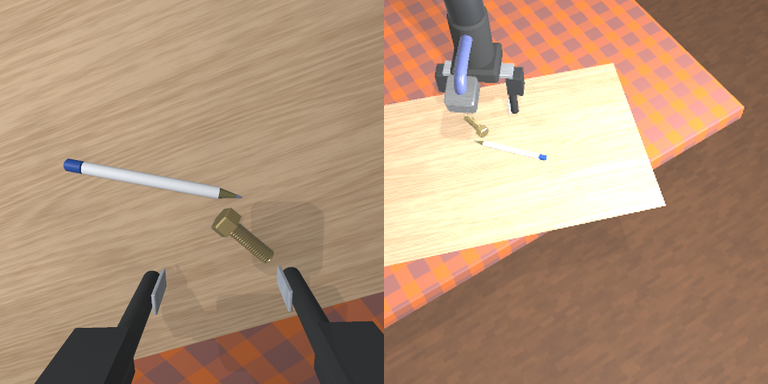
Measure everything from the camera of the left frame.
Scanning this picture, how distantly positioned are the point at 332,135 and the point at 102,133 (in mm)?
135

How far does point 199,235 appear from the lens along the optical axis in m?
0.16

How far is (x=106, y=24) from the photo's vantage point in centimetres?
13.7

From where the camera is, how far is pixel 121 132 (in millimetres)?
152

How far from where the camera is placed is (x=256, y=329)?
0.18 metres

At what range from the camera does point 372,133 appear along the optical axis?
136 millimetres

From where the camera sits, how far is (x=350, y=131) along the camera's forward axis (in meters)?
0.14

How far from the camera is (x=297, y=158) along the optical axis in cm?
14.5

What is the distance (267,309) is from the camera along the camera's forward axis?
174mm

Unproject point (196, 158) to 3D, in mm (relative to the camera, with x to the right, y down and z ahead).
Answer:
(3, -20, 151)

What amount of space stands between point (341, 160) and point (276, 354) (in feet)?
0.49

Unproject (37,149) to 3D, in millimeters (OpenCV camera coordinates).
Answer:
(-91, -25, 160)

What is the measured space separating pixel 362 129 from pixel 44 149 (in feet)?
0.62

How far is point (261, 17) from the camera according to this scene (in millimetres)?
128

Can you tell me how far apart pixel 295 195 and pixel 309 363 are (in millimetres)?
136

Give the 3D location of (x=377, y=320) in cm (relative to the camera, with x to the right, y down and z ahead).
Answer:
(13.4, 9.2, 16.9)
